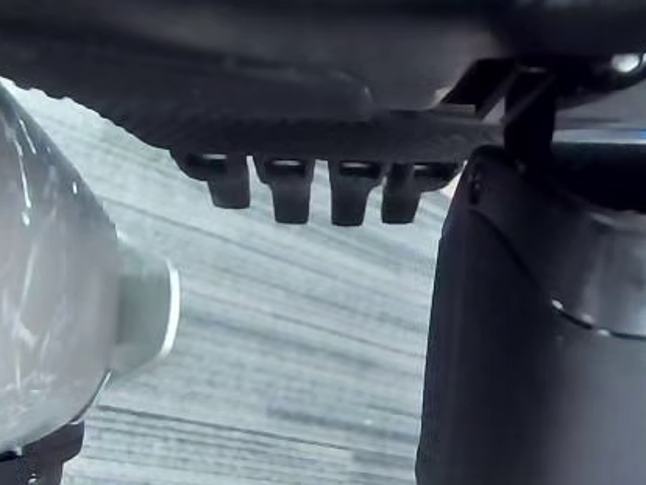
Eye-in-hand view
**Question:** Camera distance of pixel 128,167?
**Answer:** Depth: 48 centimetres.

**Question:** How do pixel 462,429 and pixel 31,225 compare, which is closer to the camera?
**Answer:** Pixel 462,429 is nearer the lens.

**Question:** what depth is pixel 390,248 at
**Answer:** About 58 centimetres.

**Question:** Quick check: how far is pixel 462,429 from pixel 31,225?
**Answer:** They're about 9 centimetres apart.

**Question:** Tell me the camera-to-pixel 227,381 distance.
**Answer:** The camera is 45 centimetres from pixel 227,381.

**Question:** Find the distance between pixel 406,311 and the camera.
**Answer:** 56 centimetres, roughly.

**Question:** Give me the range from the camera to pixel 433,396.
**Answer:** 7 centimetres from the camera.

